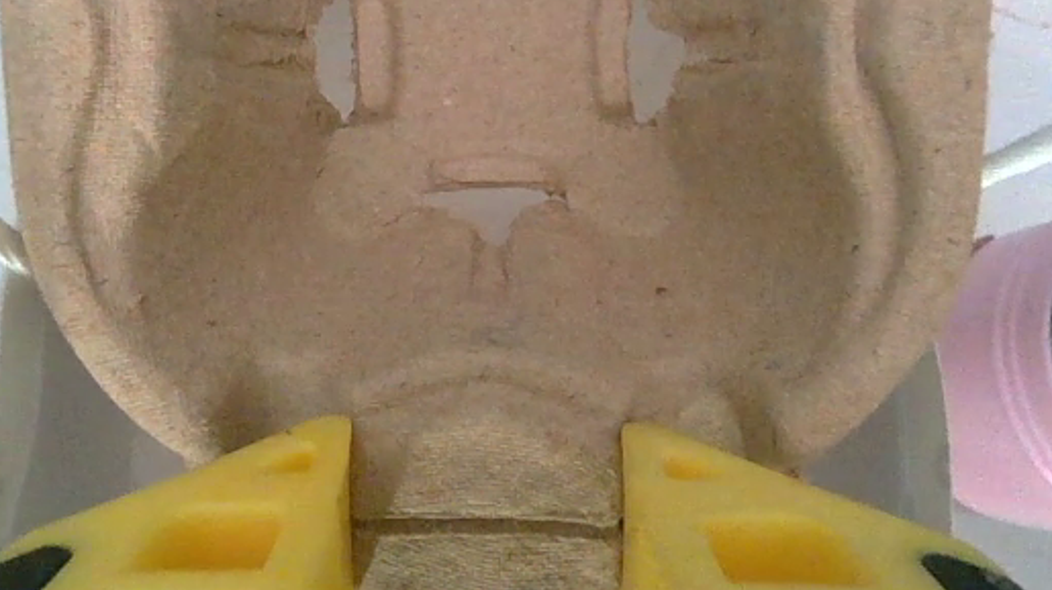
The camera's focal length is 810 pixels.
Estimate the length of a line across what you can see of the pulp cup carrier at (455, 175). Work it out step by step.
True span ≈ 10.1 cm
Edges: (15, 175), (977, 175)
Apparent span = 977 - 15 = 962 px
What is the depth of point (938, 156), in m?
0.082
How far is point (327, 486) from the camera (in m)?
0.074
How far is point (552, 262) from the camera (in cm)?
10.9
